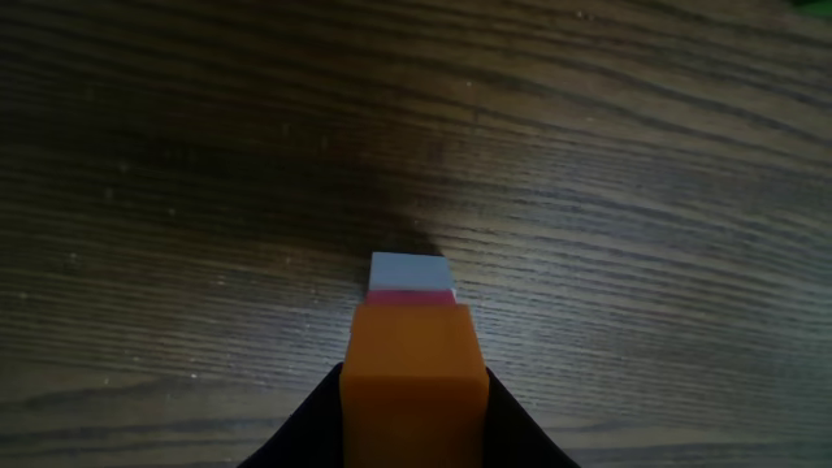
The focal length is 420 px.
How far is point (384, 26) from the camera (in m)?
0.126
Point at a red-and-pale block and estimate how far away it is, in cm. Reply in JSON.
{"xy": [412, 276], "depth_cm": 13.1}
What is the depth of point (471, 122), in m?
0.136
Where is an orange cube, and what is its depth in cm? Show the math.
Pixel: (415, 358)
Opposite edges: (341, 386), (488, 386)
Size in the image = 488 − 341 = 147 px
Real size ≈ 2.7 cm
Depth = focal length × real size / size in the image = 420 × 2.7 / 147 = 7.7 cm
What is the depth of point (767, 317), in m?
0.163
